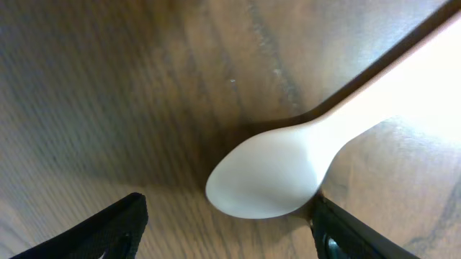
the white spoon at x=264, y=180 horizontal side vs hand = Right
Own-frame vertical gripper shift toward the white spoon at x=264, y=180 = Up
